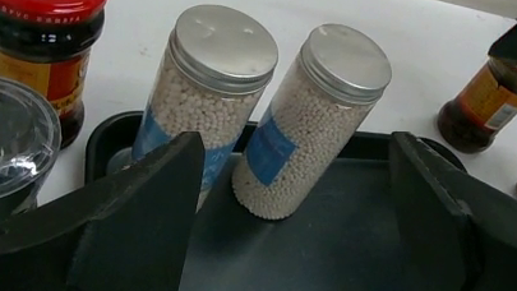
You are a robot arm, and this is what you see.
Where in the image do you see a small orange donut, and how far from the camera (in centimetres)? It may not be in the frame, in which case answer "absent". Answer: absent
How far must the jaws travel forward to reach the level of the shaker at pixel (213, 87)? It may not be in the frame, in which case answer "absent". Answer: 7.7 centimeters
